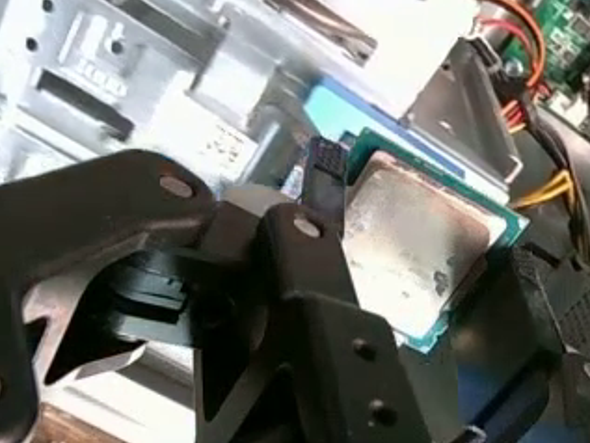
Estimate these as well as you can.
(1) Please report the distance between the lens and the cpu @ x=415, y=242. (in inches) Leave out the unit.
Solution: 5.8
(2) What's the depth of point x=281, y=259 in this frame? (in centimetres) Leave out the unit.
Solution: 10.3
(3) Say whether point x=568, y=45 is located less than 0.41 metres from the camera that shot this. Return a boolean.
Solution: true
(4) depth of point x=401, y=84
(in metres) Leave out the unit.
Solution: 0.184
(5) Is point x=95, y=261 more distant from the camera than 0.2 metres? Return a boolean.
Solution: false
